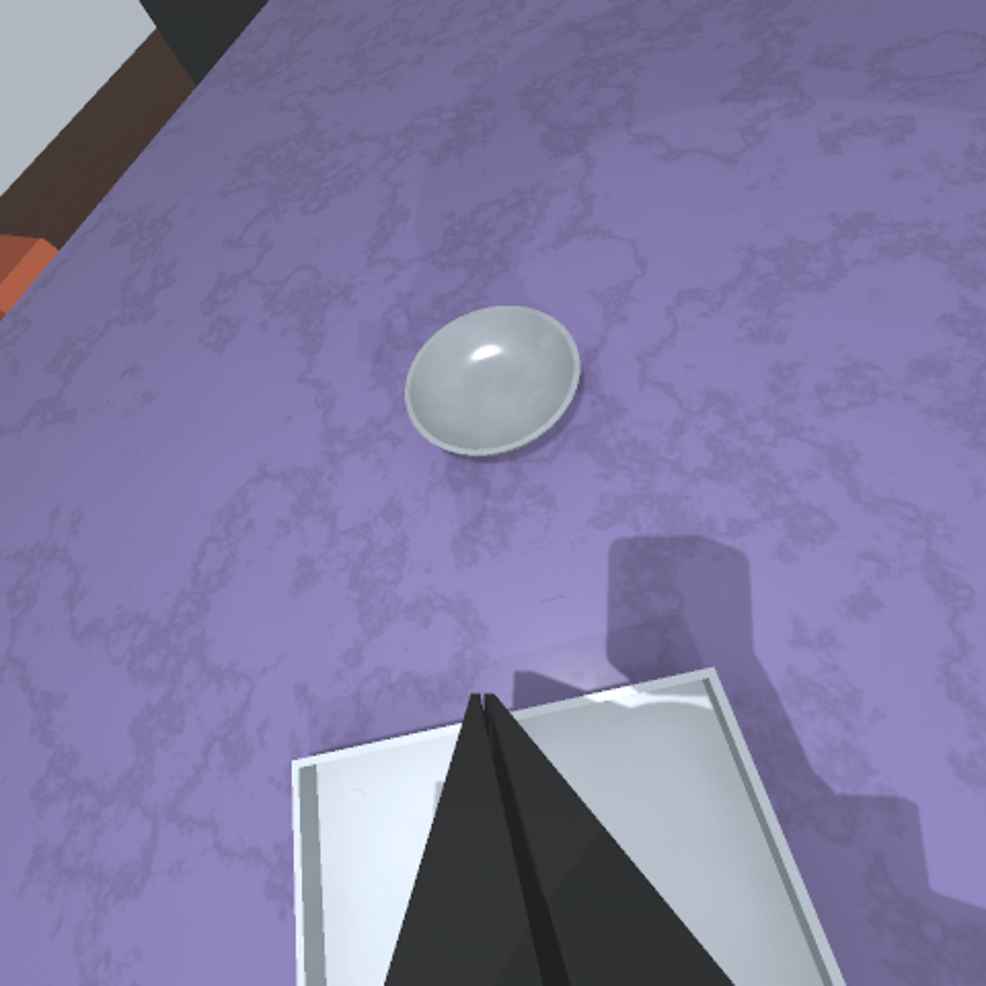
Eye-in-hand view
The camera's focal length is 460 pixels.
Prompt: Is the gripper going to be short of the tray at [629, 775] even after moving 60 millimetres in the direction it points? (Y/N)
Response: N

Prompt: The tray: lateral and vertical shift needed to align the TCP? A rough figure will do. Tell me briefly.
Response: Roughly 58 millimetres to the right and 38 millimetres down.

Prompt: Vertically, in the tool's frame, how far is it from the tool tip's line to the bowl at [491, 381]? A rough figure will do. Tell me briefly.
Response: Approximately 133 millimetres up.

Prompt: Find the gripper displacement, left-right and up-down in the camera view, that aligns it with the spot at [968, 317]. A rough figure will do. Tell me briefly.
Response: Translate 224 millimetres to the right and 148 millimetres up.

